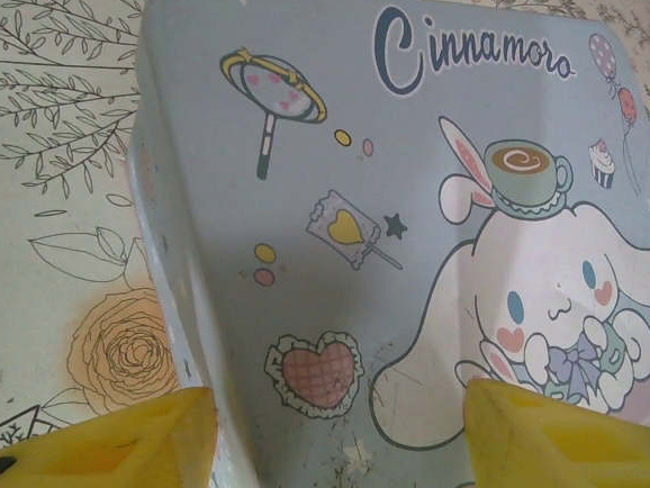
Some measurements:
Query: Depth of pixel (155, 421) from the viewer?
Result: Relative to the camera, pixel (155, 421) sits at a depth of 8 centimeters.
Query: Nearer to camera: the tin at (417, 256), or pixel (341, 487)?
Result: Looking at the tin at (417, 256) and pixel (341, 487), the camera sits closer to pixel (341, 487).
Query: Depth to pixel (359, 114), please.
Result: Pixel (359, 114) sits 11 centimeters from the camera.
